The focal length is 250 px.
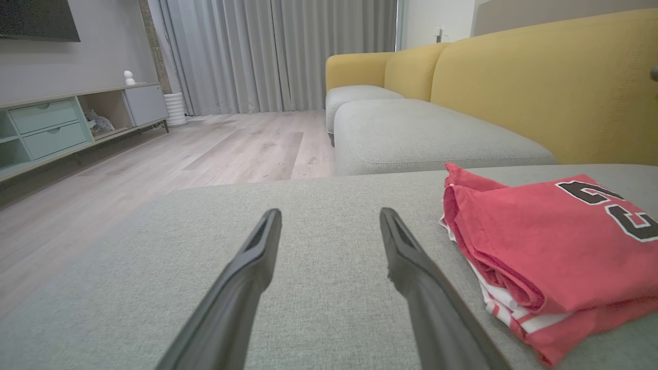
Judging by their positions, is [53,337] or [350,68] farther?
[350,68]

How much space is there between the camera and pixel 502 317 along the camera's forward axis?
17.7cm

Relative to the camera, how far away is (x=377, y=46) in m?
3.225

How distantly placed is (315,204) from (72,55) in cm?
277.2

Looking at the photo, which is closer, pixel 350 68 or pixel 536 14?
pixel 536 14

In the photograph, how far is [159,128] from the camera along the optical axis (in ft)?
9.290

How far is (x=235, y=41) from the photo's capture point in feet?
10.373

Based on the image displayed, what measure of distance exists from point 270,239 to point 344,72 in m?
2.852

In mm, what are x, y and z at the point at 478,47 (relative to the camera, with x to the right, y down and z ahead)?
(656, -656, 1078)

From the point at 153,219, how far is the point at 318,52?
136.07 inches

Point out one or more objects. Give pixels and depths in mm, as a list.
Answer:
- low TV cabinet [56, 128]: 1469 mm

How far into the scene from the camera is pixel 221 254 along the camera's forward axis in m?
0.267

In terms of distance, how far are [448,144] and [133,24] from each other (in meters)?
3.462

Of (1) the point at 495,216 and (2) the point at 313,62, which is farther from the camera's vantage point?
(2) the point at 313,62

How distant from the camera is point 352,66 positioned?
2579 millimetres

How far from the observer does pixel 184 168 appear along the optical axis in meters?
1.630

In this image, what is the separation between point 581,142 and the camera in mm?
620

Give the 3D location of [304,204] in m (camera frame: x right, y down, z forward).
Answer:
(-0.035, 0.012, 0.355)
